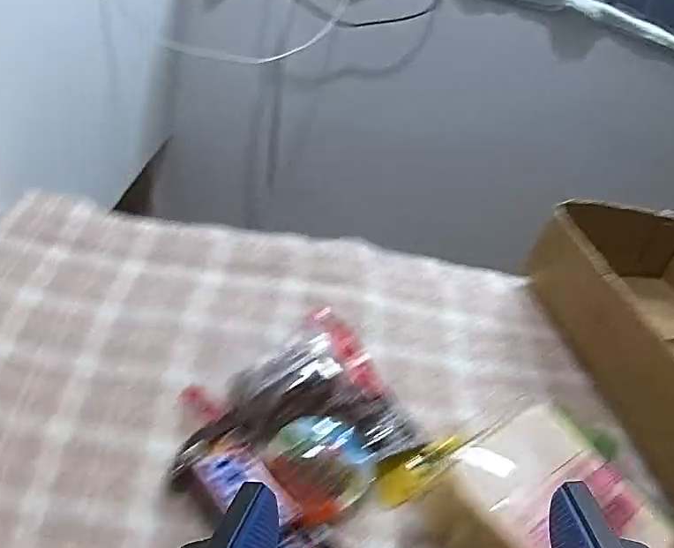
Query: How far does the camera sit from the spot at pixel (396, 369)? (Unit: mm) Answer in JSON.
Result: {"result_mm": 271}
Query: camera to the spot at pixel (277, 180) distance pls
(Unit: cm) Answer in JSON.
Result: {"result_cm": 74.9}
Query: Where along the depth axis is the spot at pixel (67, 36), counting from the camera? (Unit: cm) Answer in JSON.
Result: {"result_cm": 36.1}
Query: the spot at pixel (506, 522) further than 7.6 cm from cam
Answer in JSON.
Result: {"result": true}
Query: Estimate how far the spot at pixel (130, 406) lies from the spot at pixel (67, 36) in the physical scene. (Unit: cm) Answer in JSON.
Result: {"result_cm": 30.8}
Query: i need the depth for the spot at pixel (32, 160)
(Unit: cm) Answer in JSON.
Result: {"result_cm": 36.1}
